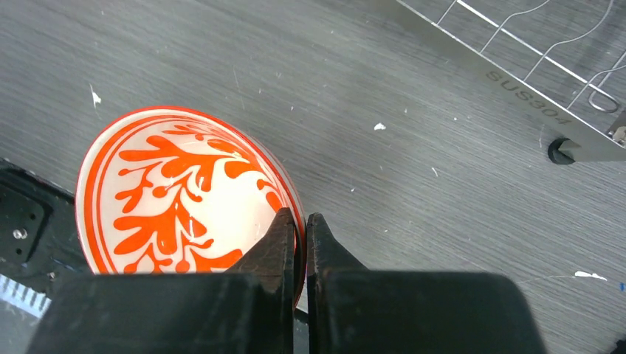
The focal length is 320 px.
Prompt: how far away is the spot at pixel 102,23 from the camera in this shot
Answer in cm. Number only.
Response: 30.9

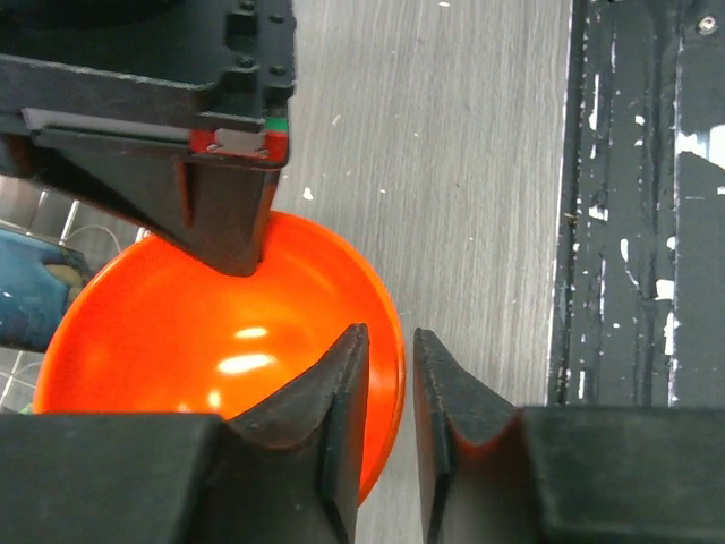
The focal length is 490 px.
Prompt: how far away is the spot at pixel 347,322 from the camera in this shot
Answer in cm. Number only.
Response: 17.5

